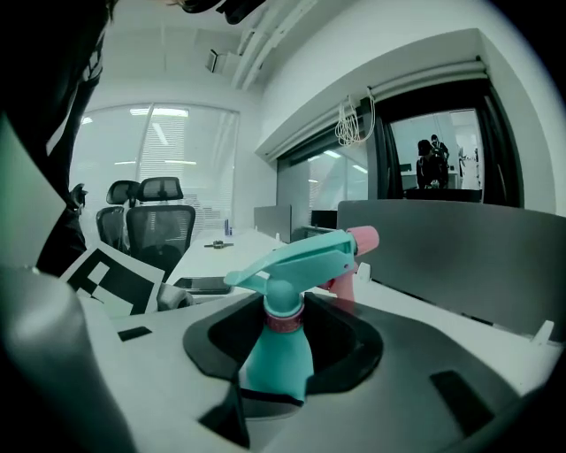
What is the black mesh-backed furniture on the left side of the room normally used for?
It is normally used for sitting on at a desk.
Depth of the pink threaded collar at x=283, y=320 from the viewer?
About 0.08 m
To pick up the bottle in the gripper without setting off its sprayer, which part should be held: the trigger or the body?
Body
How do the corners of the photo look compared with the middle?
The corners are dark, while the middle is much brighter.
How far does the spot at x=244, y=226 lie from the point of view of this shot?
About 1.73 m
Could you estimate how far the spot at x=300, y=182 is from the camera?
About 1.63 m
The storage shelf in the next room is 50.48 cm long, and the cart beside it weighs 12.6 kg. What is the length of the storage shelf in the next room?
50.48 cm
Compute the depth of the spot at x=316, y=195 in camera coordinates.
About 1.45 m
